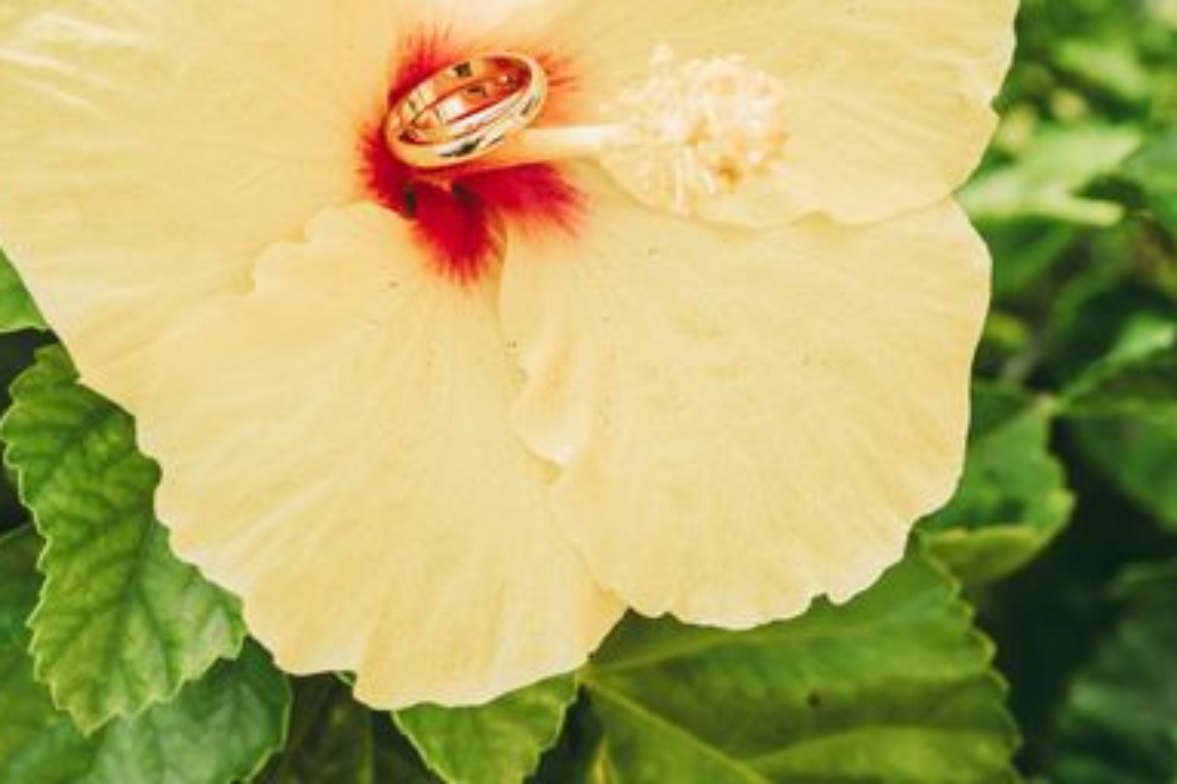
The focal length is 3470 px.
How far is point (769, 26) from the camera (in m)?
0.447
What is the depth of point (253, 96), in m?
0.418
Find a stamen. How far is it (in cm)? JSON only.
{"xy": [671, 133], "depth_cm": 42.6}
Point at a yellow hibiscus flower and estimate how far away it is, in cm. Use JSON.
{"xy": [499, 136], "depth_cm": 43.7}
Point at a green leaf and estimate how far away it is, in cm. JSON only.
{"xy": [106, 554], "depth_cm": 44.5}
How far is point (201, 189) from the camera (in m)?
0.415
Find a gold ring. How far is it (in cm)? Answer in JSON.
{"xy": [465, 109], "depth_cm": 44.2}
